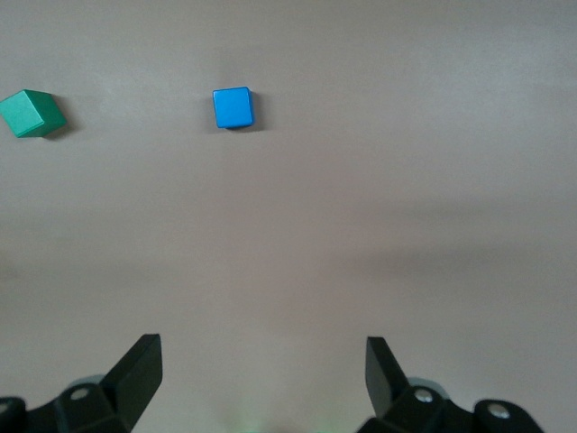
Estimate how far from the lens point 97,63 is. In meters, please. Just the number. 0.505
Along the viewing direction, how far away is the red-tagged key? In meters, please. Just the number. red-tagged key not found
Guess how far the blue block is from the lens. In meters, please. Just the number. 0.472
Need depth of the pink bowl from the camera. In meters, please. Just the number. not in this picture
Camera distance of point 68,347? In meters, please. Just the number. 0.613
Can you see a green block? yep
